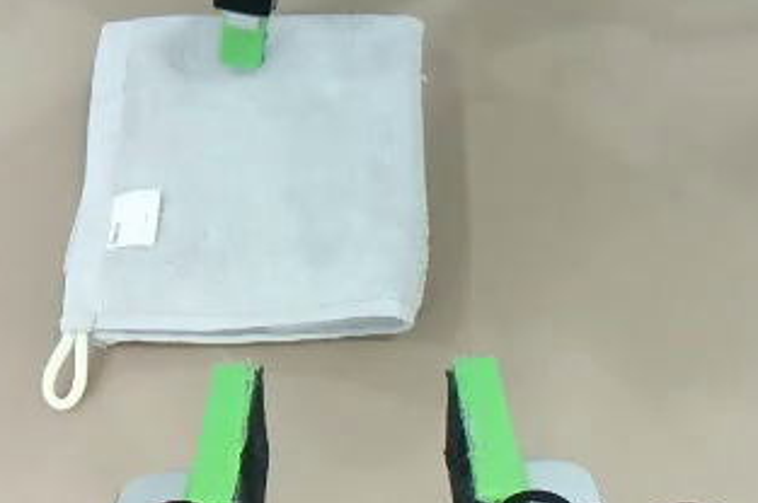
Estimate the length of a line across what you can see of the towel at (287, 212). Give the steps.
Physical span ≈ 17.9 cm
Opposite edges: (78, 212), (425, 212)
Span in the image = 425 − 78 = 347 px
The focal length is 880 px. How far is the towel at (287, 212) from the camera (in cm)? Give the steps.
Depth = focal length × physical span / span in the image = 880 × 17.9 / 347 = 45.4 cm
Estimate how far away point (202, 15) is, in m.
0.52
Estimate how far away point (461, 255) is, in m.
0.42
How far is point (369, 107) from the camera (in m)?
0.47
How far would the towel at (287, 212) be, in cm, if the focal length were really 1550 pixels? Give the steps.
Depth = focal length × physical span / span in the image = 1550 × 17.9 / 347 = 80.0 cm
